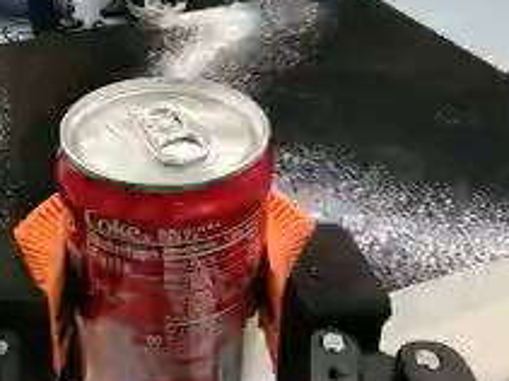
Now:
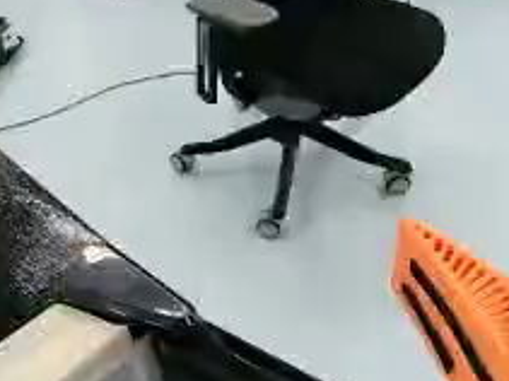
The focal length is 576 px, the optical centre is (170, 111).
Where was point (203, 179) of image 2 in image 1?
hidden
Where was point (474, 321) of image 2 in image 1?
moved
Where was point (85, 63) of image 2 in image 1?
hidden
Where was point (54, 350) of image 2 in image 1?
out of view
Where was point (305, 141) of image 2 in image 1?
out of view
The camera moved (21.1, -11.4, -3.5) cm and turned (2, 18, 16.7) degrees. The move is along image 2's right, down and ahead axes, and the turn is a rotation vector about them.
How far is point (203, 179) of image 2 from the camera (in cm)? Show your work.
Match in image 1: hidden, so can't triangulate
Estimated depth ≈ 172.6 cm
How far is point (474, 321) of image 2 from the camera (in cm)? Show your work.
Match in image 1: it moved, so can't triangulate
Estimated depth ≈ 13.2 cm
